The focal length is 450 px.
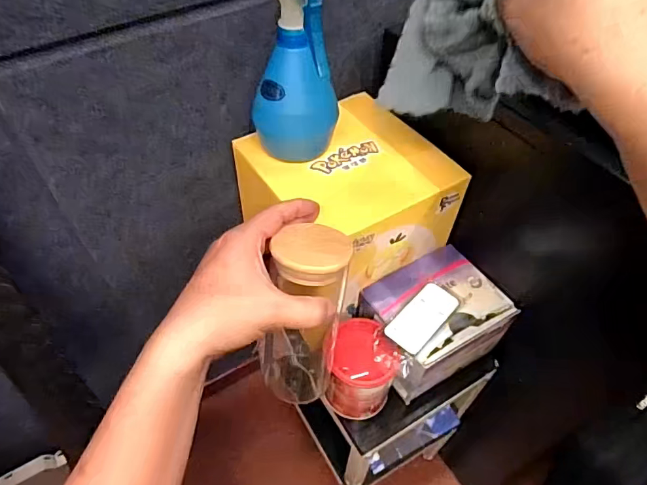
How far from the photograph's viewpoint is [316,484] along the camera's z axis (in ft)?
2.54

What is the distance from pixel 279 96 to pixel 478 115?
178mm

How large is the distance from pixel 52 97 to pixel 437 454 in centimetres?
80.7

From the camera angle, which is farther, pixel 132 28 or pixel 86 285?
pixel 86 285

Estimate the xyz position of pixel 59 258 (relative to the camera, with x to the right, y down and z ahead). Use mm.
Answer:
(-284, 17, 461)

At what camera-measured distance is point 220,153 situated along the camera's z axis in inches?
19.78

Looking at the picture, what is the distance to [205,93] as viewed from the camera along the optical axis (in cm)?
44.2

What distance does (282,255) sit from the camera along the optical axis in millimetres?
339

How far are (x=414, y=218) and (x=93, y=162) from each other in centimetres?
32.2

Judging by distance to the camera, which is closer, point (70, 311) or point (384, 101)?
point (384, 101)

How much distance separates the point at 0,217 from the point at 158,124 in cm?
16.9

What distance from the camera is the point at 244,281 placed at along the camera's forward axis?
31.5cm

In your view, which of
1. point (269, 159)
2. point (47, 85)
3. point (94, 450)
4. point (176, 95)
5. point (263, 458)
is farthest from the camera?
point (263, 458)

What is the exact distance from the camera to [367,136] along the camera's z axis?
1.643 ft

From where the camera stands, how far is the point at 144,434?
28.0 centimetres

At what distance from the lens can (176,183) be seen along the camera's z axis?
0.50 metres

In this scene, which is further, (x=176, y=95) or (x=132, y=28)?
(x=176, y=95)

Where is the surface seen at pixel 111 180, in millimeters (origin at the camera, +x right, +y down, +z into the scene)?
(-220, -65, 448)

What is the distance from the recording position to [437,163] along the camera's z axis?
0.47m

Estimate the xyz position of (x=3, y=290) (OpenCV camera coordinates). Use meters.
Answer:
(-0.306, 0.046, 0.406)

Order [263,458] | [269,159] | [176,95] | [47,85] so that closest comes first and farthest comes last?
1. [47,85]
2. [176,95]
3. [269,159]
4. [263,458]

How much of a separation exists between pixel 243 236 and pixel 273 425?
0.57 meters

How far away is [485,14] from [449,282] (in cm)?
27.8
